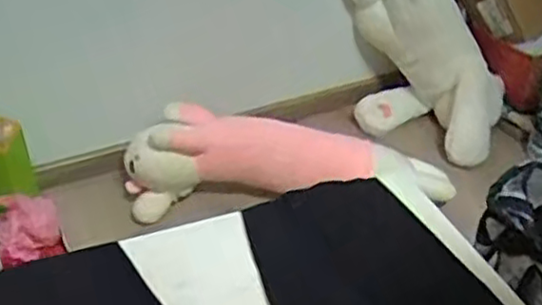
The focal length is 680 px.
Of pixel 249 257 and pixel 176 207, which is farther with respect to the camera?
pixel 176 207

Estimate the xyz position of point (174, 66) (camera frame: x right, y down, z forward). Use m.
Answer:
(-0.199, -0.176, 1.413)

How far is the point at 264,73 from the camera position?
5.426 ft

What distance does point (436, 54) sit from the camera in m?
1.655

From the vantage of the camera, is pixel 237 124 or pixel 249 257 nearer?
pixel 249 257

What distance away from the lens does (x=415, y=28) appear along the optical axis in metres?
1.639

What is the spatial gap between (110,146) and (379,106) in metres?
0.684

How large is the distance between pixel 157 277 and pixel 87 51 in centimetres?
60.7

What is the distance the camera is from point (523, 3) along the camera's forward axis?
64.71 inches

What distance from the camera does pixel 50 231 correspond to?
1.261 m

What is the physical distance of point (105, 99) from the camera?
1392 millimetres

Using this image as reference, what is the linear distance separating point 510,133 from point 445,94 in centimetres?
19.4

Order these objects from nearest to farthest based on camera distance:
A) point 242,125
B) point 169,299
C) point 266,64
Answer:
point 169,299 → point 242,125 → point 266,64

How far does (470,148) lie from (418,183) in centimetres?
21.3

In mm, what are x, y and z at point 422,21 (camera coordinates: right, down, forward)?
(366, -316, 1650)

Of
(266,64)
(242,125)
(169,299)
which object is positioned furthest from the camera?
(266,64)

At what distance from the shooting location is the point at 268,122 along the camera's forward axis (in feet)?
4.756

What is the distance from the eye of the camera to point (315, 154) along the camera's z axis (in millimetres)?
1486

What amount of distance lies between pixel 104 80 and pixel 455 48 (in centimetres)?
85.5

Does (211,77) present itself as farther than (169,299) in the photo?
Yes

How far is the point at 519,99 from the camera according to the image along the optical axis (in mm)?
1675

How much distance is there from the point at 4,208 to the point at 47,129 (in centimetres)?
20.6

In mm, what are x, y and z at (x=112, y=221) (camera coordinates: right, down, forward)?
(-349, 153, 1506)
